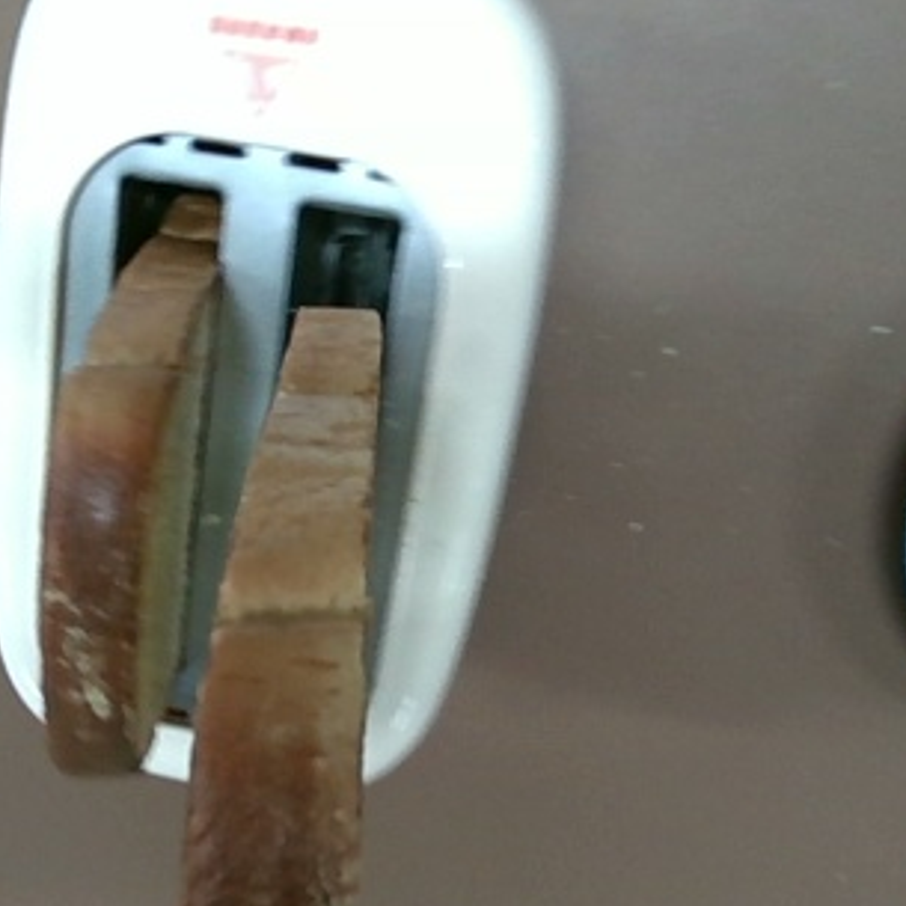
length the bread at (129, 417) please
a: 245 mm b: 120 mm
b
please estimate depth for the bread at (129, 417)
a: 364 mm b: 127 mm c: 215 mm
c
